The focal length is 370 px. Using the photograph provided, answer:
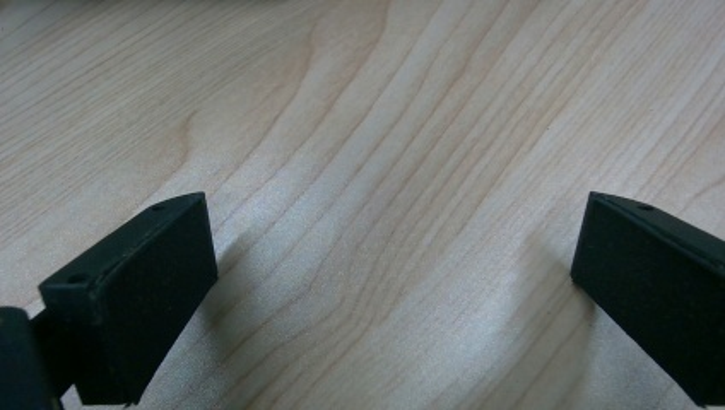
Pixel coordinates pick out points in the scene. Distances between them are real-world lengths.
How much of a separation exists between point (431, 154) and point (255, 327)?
0.224ft

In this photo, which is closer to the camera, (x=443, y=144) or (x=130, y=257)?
(x=130, y=257)

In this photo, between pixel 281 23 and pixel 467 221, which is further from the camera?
pixel 281 23

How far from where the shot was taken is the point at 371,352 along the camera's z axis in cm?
8.9

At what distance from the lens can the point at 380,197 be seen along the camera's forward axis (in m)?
0.106

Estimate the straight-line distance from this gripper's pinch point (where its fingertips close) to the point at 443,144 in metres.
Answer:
0.025

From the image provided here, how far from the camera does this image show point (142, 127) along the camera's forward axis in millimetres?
115

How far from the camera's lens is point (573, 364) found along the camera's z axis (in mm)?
88

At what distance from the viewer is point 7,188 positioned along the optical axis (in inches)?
4.20

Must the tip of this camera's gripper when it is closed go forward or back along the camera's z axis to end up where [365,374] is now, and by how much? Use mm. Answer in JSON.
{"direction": "back", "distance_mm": 24}

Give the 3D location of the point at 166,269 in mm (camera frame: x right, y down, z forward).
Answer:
(-37, 12, 70)

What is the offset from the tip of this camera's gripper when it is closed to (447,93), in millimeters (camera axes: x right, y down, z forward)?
(18, -38, 9)

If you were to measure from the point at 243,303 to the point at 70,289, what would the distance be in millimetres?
45

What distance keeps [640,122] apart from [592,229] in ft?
0.209

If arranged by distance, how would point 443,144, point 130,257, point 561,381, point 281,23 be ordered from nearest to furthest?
point 130,257 < point 561,381 < point 443,144 < point 281,23

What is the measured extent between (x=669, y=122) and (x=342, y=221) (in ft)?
0.352

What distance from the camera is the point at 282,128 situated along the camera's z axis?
0.115m

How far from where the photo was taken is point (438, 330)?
91mm

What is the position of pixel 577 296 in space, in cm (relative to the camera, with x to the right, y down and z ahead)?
(5.5, 2.3, 9.5)

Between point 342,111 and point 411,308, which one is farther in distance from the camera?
point 342,111

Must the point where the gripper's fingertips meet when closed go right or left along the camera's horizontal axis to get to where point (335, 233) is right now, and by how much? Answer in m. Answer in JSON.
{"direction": "left", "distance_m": 0.017}

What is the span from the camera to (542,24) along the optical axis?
133 millimetres

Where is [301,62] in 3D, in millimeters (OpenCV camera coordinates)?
(-21, -49, 126)

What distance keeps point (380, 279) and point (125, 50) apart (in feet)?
0.388

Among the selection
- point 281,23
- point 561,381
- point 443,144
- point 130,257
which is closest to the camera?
point 130,257

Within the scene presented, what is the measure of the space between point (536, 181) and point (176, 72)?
120 millimetres

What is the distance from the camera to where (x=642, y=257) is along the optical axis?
65 millimetres
